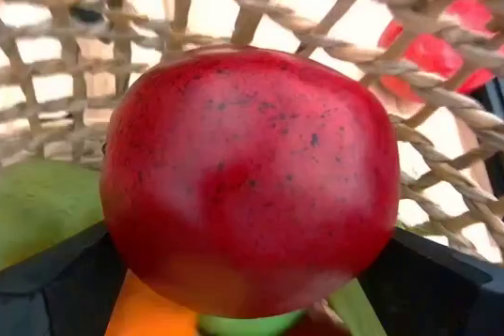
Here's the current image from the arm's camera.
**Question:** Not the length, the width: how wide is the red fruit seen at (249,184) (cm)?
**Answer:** 7.4 centimeters

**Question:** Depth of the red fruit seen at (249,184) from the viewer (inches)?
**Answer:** The depth is 2.5 inches.

